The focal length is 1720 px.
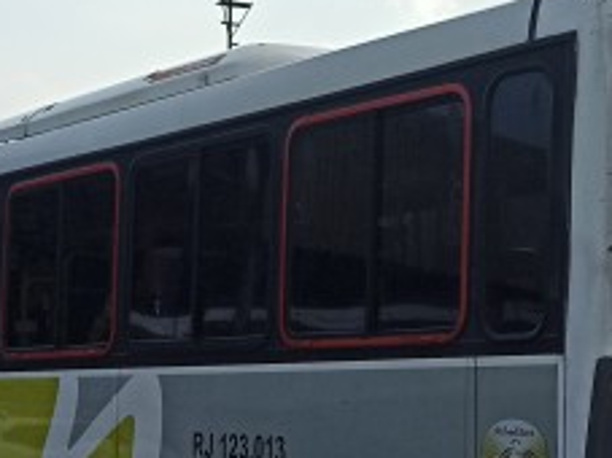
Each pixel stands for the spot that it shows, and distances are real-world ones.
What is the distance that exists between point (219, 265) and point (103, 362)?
1246 millimetres

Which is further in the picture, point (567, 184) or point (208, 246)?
point (208, 246)

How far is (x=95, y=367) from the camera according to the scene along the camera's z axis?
9.29 m

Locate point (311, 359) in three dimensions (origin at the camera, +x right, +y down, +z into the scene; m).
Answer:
(0.02, 0.57, 7.55)

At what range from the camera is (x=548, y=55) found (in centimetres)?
649

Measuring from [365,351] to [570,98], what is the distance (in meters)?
1.51

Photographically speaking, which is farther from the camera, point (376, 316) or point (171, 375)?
point (171, 375)

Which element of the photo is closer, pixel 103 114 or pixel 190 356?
pixel 190 356

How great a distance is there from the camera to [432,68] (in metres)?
7.01

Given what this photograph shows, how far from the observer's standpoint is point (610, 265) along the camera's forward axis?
20.0 feet

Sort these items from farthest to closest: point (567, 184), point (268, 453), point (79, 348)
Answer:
point (79, 348)
point (268, 453)
point (567, 184)

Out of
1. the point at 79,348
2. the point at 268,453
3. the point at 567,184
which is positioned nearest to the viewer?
the point at 567,184

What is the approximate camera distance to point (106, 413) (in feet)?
30.0

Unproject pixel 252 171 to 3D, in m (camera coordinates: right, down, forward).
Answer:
(-0.25, -0.27, 8.20)

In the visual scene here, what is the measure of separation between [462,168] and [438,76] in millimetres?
426

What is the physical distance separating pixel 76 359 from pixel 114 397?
52cm

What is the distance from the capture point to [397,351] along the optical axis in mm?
6990

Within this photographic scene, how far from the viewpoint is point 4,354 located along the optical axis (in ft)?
33.9

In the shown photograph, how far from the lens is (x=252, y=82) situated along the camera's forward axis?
8327mm

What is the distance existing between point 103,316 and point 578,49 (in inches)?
149

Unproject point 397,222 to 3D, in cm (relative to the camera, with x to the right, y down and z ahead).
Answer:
(38, -3, 710)

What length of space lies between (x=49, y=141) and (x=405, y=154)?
3606mm

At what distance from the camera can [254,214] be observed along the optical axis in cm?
812
